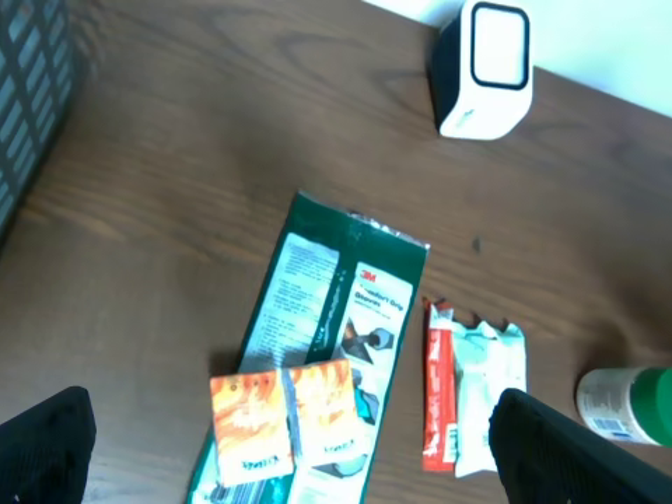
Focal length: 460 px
Query: Give me the in-plane correction for aiming the gripper at the red stick packet at 440,450.
A) 13.2 cm to the left, 25.6 cm down
B) 13.2 cm to the right, 25.6 cm down
C) 13.2 cm to the right, 25.6 cm up
D) 13.2 cm to the left, 25.6 cm up
Result: B) 13.2 cm to the right, 25.6 cm down
Query: Tell me the sideways distance I'd have to cover to line up with the green packet at 339,286.
A) 4.5 cm to the right
B) 4.5 cm to the left
Result: A) 4.5 cm to the right
Query: what's the forward distance to the green packet at 339,286 from the fingertips along the gripper's axis
A) 4.7 cm
B) 15.7 cm
C) 28.6 cm
D) 8.6 cm
Result: C) 28.6 cm
Query: How much farther forward along the approach axis is the red stick packet at 440,450 than the fingertips?
A) 29.4 cm
B) 41.5 cm
C) 58.6 cm
D) 20.8 cm
Result: D) 20.8 cm
